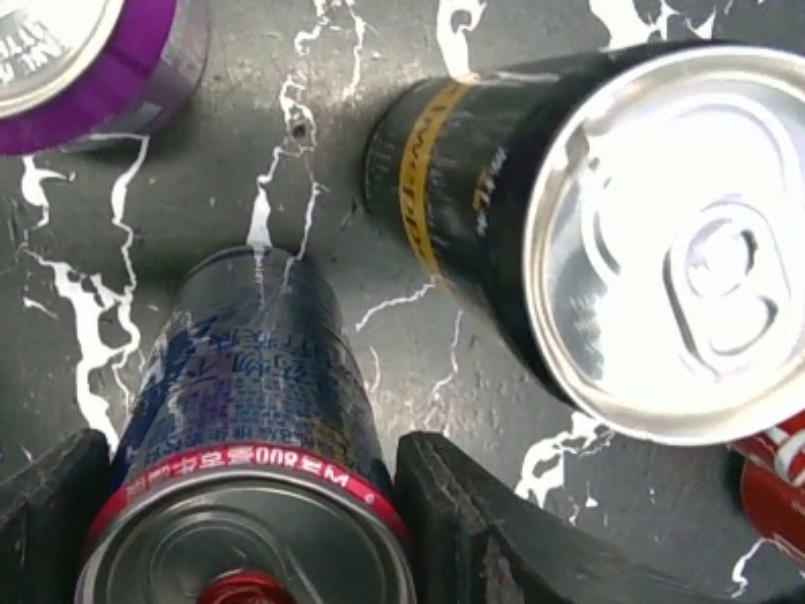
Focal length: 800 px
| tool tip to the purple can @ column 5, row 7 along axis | 0.036 m |
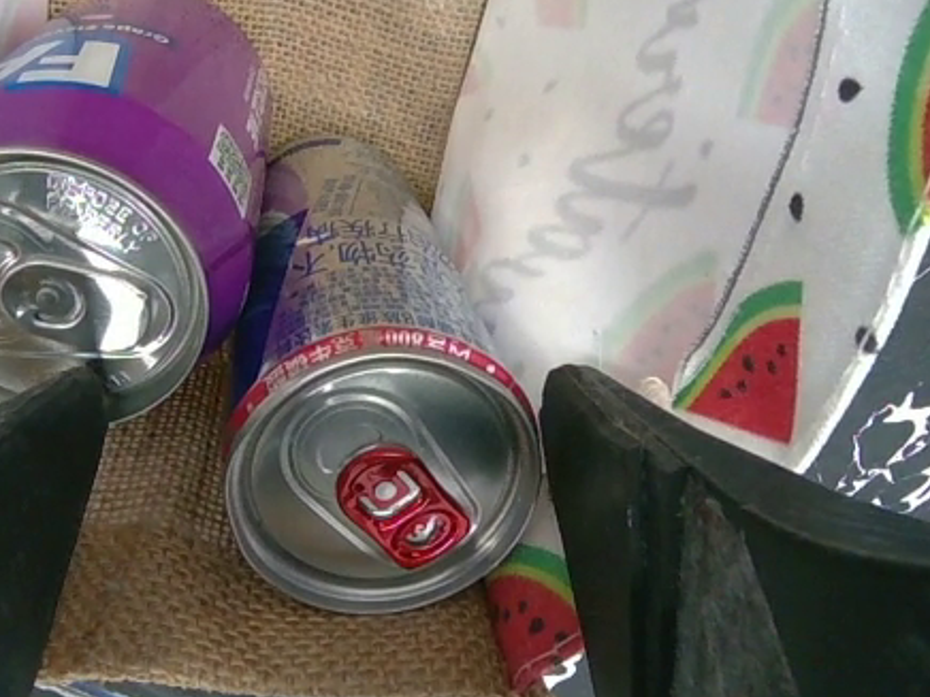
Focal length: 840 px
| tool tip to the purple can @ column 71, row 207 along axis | 0.011 m |
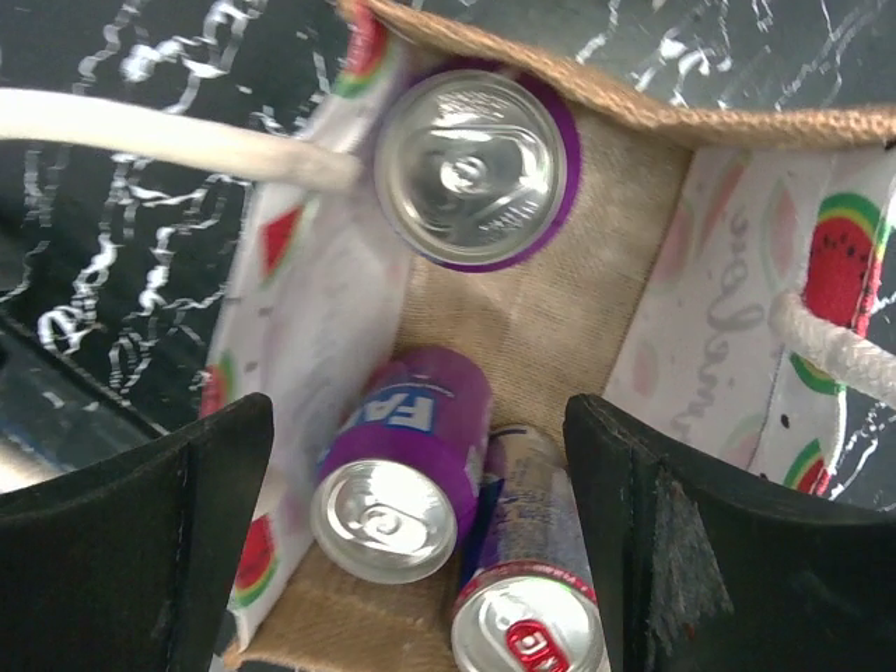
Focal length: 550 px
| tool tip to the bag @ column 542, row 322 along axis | 0.105 m |
